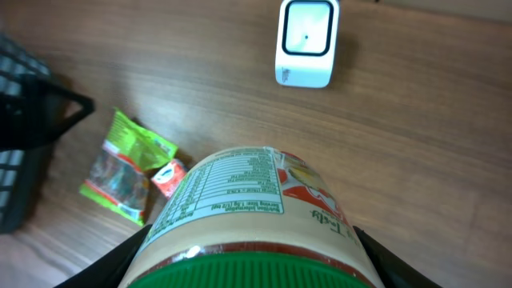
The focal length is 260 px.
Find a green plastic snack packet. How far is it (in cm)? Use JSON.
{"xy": [138, 151], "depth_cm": 42.5}
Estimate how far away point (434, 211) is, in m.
0.38
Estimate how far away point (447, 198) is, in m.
0.38
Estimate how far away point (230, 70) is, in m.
0.48
